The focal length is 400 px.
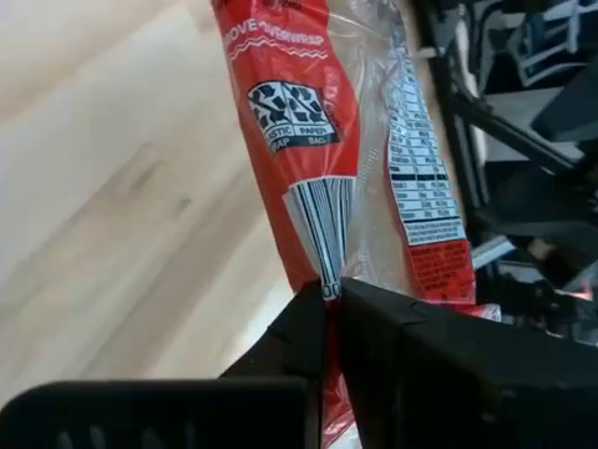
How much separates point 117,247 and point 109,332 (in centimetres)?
4.1

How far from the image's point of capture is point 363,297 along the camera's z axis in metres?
0.086

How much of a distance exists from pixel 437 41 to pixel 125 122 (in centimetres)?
42.4

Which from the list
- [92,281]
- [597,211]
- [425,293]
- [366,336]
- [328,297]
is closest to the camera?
[366,336]

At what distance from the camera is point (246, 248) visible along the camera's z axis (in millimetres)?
268

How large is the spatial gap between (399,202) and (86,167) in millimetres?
136

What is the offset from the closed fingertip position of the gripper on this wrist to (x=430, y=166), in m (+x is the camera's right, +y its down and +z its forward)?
(0.040, -0.042, 0.038)

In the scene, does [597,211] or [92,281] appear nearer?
[92,281]

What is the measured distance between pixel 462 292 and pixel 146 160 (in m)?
0.158

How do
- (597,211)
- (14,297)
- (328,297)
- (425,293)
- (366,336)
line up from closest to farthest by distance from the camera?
(366,336), (328,297), (425,293), (14,297), (597,211)

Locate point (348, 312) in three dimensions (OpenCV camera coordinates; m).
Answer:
(0.010, 0.019, 0.086)

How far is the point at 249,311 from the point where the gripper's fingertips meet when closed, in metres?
0.176

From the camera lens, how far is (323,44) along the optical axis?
0.126 m

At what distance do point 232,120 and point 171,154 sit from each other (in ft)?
0.172

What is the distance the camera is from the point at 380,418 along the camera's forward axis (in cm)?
6.7

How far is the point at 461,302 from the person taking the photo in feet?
0.441

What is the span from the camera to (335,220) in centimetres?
10.7

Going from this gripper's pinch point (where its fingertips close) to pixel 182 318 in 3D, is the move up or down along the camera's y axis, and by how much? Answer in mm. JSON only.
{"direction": "down", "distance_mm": 33}

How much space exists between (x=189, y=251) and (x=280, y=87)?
141 millimetres

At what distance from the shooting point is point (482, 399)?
0.123 ft

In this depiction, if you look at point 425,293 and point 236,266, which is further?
point 236,266

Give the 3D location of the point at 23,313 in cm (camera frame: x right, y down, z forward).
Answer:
(-11.2, 3.6, 15.9)

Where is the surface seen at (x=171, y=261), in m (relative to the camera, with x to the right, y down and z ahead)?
(-0.070, 0.020, 0.219)

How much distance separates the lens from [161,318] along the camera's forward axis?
216 millimetres

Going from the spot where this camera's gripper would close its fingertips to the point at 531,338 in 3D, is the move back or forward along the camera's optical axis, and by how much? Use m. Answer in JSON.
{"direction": "back", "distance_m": 0.055}

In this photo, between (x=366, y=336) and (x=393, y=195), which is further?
(x=393, y=195)

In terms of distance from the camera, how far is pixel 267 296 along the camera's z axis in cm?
29.0
